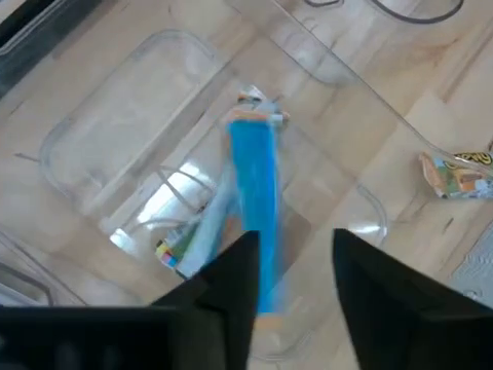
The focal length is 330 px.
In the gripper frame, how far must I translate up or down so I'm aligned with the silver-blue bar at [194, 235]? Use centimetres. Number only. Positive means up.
-5.5
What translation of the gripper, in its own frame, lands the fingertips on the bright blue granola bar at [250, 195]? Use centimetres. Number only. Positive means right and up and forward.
-2.3, -2.6, 11.2
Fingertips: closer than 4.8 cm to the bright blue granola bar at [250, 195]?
No
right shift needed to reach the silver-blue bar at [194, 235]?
No
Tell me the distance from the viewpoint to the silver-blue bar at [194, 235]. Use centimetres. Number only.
23.1
